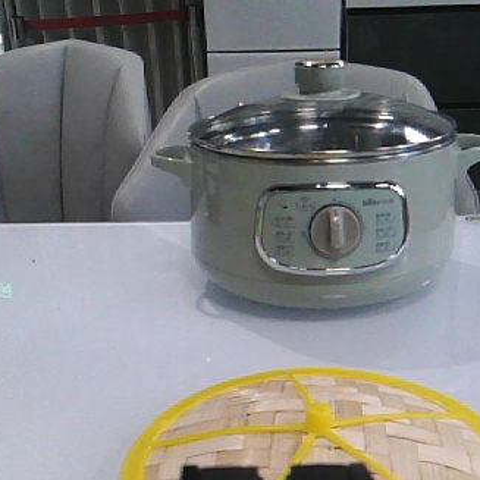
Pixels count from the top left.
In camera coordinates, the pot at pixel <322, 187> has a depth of 55.2 centimetres.
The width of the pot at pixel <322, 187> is 25.5 centimetres.
